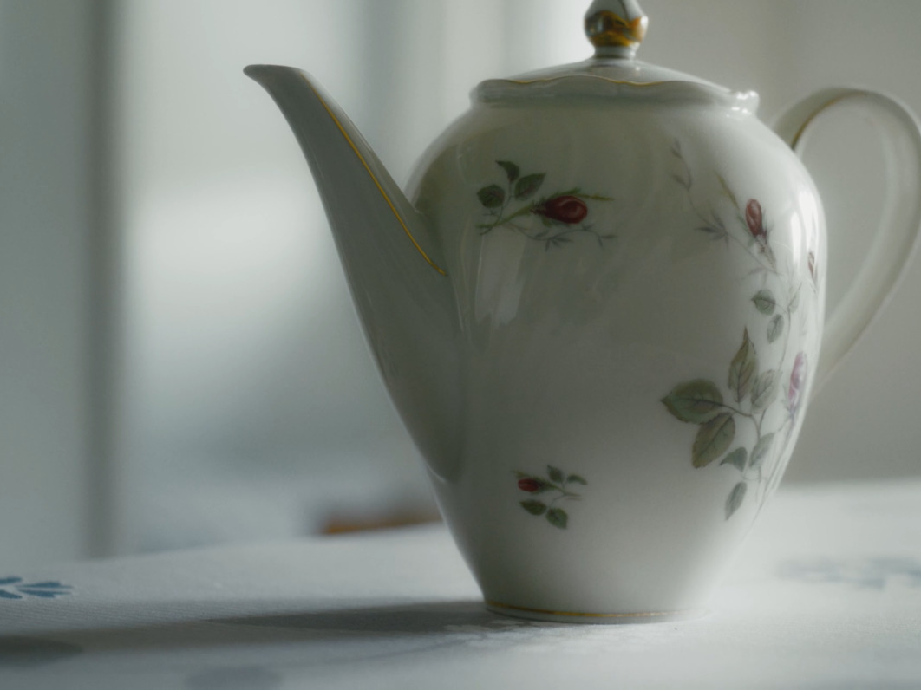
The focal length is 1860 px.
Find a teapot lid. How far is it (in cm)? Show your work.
Position in the image: (614, 64)
Endpoints: (473, 89), (755, 94)
Size in pixels = sqrt((755 - 473)^2 + (94 - 89)^2) = 282 px
Real size ≈ 9.6 cm
Depth = focal length * real size / size in pixels = 1860 * 9.6 / 282 = 63.3 cm
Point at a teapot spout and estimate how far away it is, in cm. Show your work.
Position in the image: (384, 264)
Endpoints: (301, 69), (456, 466)
Size in pixels = sqrt((456 - 301)^2 + (466 - 69)^2) = 426 px
Real size ≈ 14.2 cm
Depth = focal length * real size / size in pixels = 1860 * 14.2 / 426 = 62.0 cm
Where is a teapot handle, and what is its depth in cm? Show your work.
Position in the image: (894, 210)
Endpoints: (822, 385), (878, 94)
Size in pixels = sqrt((878 - 822)^2 + (385 - 94)^2) = 296 px
Real size ≈ 11.1 cm
Depth = focal length * real size / size in pixels = 1860 * 11.1 / 296 = 69.8 cm
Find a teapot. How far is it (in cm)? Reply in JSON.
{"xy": [606, 311], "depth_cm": 59.2}
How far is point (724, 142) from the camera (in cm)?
62.0
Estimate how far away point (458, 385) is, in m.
0.616
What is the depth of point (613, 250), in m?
0.593
